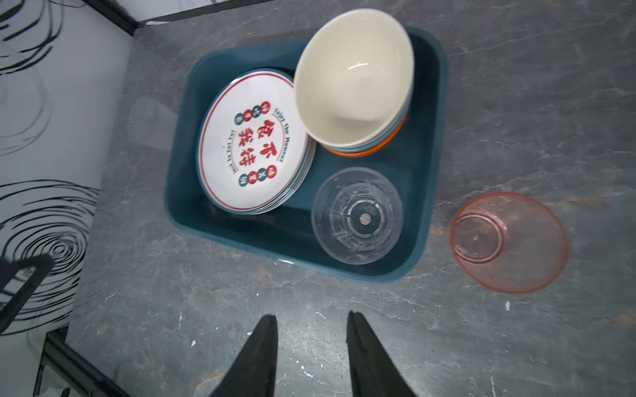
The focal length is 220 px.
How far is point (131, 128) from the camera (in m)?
0.500
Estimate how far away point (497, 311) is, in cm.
23.1
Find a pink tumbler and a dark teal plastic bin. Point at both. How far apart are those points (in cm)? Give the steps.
Pink tumbler: pixel (509, 241), depth ≈ 23.3 cm
Dark teal plastic bin: pixel (304, 261), depth ≈ 23.8 cm
Gap across the image ≈ 21.8 cm
Depth gap = 23.8 - 23.3 = 0.5 cm
Distance = sqrt(gap across the image^2 + depth gap^2) = sqrt(21.8^2 + 0.5^2) = 21.8 cm
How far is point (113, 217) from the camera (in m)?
0.488
